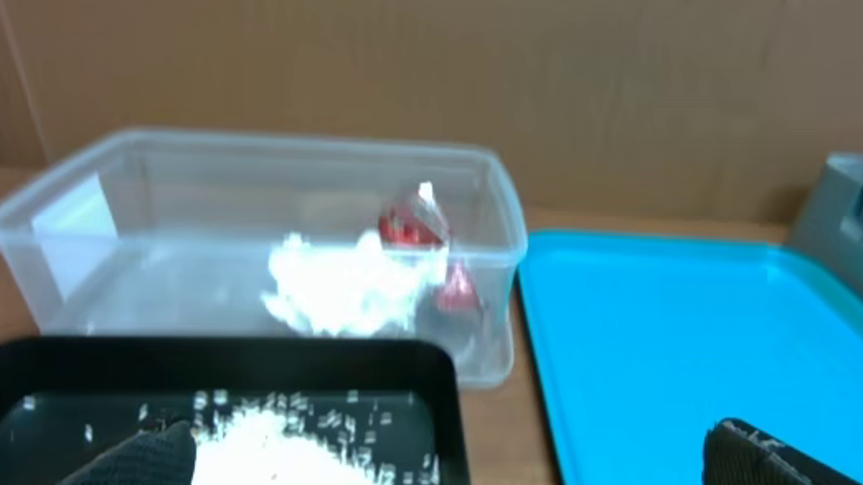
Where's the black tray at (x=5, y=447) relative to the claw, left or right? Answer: I'm going with left.
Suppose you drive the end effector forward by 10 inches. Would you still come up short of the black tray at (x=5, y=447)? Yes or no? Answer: No
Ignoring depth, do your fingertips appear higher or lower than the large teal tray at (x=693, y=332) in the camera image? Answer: The fingertips are lower in the camera image.
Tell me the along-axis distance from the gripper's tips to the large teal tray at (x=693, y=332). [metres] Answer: Roughly 0.292 metres.
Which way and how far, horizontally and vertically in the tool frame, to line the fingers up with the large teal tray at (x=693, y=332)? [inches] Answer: It's 7.8 inches to the right and 7.0 inches down in the gripper's frame.
